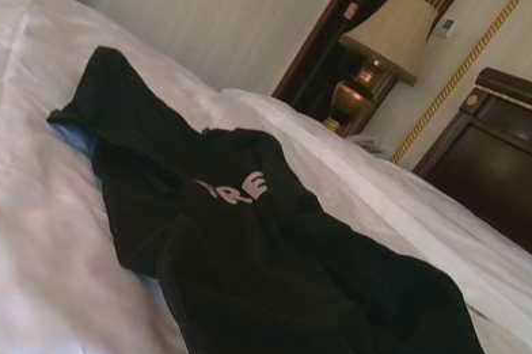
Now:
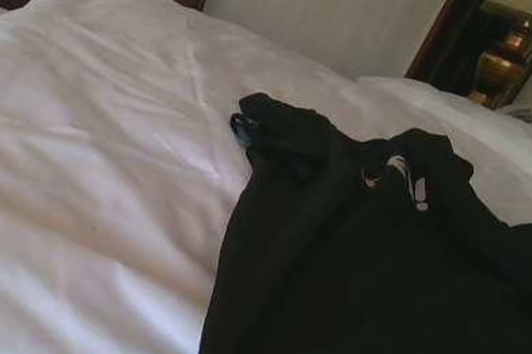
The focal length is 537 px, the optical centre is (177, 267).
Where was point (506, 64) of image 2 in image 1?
[357, 96]
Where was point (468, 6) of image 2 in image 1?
[330, 39]
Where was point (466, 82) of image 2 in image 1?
[323, 108]
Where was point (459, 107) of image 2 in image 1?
[311, 130]
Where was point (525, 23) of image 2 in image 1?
[375, 62]
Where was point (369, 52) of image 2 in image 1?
[240, 67]
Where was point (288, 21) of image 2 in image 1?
[165, 24]
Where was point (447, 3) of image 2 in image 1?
[312, 32]
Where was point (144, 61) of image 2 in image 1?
out of view
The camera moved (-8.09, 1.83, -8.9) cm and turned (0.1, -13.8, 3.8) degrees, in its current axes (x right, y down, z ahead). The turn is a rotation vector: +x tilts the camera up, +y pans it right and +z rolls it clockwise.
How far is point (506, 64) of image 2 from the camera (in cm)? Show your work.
In image 1: (357, 96)
Lens distortion: small
Corrected for the turn = (357, 96) rotated by (-0.1, 13.8, -3.8) degrees = (503, 59)
Parallax in y = 59 - 64 = -5 px, too small to triangulate
Estimated depth ≈ 245.6 cm
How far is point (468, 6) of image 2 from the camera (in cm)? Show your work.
In image 1: (330, 39)
Lens distortion: small
Corrected for the turn = (330, 39) rotated by (-0.1, 13.8, -3.8) degrees = (465, 1)
Parallax in y = 1 - 6 = -5 px, too small to triangulate
Estimated depth ≈ 340.8 cm
